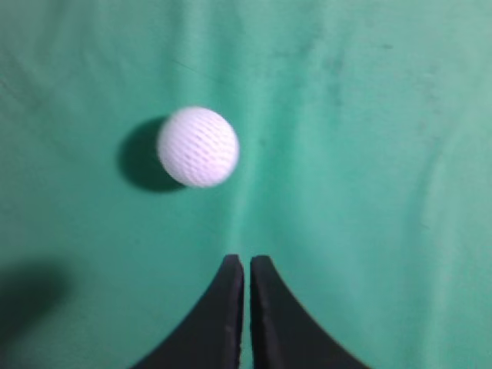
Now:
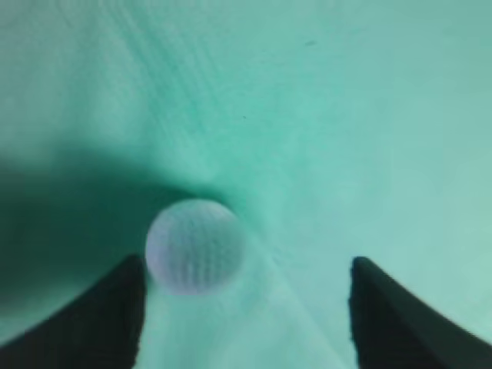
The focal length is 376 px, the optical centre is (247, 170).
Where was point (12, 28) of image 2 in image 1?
out of view
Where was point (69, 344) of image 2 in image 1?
on the gripper
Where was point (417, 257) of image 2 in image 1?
out of view
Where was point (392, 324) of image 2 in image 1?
on the gripper
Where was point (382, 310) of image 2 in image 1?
on the gripper
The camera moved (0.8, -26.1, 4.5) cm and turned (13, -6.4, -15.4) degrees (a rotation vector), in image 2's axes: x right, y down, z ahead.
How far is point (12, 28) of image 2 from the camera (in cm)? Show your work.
Same point in image 1: out of view, so can't triangulate
Depth ≈ 18.3 cm
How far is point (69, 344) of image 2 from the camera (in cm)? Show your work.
Same point in image 1: it moves with the camera, so can't triangulate
Depth ≈ 7.1 cm
